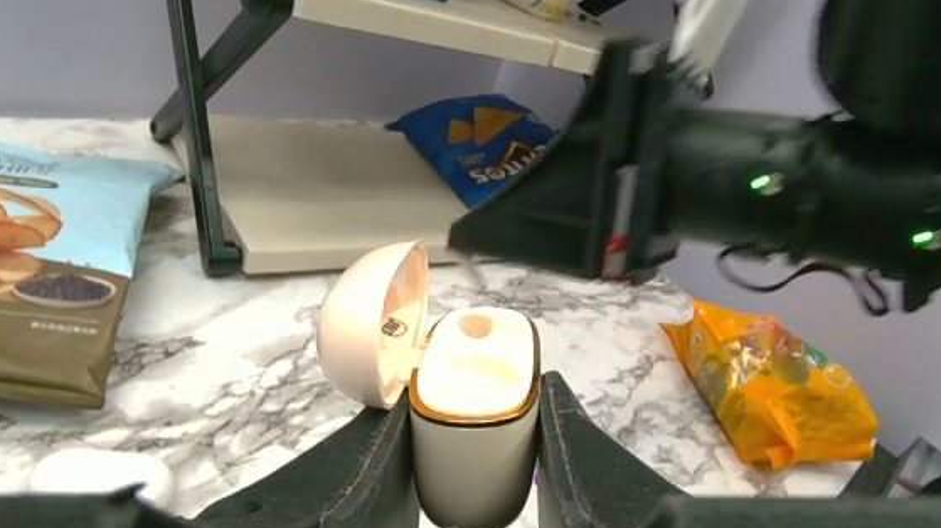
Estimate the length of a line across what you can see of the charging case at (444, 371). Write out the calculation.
Actual size ≈ 5.1 cm
Opposite edges: (361, 257), (529, 487)
Size in pixels = √((529 - 361)² + (487 - 257)²) = 285 px
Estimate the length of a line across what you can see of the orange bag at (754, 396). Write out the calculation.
Actual size ≈ 11.7 cm
Opposite edges: (718, 419), (822, 355)
Size in pixels = √((822 - 718)² + (419 - 355)²) = 122 px
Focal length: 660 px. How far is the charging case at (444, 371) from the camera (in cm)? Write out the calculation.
Depth = focal length · actual size / size in pixels = 660 · 5.1 / 285 = 11.8 cm
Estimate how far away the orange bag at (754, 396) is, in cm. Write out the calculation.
Depth = focal length · actual size / size in pixels = 660 · 11.7 / 122 = 63.3 cm
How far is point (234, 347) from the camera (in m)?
0.472
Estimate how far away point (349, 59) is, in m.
0.782
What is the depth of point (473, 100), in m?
0.866
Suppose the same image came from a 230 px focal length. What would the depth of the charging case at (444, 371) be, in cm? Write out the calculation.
Depth = focal length · actual size / size in pixels = 230 · 5.1 / 285 = 4.1 cm
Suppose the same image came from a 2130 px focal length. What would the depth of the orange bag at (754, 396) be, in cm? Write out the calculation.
Depth = focal length · actual size / size in pixels = 2130 · 11.7 / 122 = 204.3 cm
